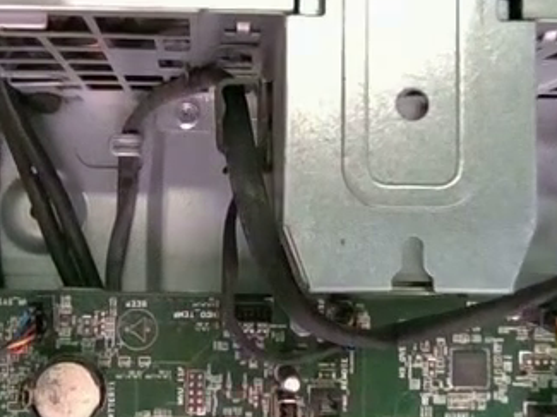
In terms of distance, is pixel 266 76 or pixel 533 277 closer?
pixel 266 76

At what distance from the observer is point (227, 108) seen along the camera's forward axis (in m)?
0.148

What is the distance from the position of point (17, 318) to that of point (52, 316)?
1.1 centimetres

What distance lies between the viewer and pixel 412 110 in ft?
0.439

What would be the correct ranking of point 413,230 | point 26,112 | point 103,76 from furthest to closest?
point 26,112 → point 103,76 → point 413,230

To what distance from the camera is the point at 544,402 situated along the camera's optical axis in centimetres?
21.9

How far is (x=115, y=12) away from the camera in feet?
0.429

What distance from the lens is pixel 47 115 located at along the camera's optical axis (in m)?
0.219

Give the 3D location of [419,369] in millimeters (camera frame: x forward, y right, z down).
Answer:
(215, 43, 49)

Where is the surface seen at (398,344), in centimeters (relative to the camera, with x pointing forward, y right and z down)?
(19.8, 3.3, 3.8)

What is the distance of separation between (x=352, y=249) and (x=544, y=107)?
0.135 m

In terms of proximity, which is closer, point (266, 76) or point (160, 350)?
point (266, 76)

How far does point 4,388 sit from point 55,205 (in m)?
0.058

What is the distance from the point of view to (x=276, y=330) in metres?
0.210

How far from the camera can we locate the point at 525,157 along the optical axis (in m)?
0.134

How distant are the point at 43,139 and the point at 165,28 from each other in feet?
0.309

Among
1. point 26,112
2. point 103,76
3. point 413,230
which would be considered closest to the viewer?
point 413,230

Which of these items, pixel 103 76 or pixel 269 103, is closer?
pixel 269 103

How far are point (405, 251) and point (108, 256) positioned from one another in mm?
115

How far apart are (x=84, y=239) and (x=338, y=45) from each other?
11.9cm

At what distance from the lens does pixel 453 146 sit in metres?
0.132

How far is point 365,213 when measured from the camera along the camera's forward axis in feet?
0.428

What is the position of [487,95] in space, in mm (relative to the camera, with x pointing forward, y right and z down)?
(133, 39, -22)
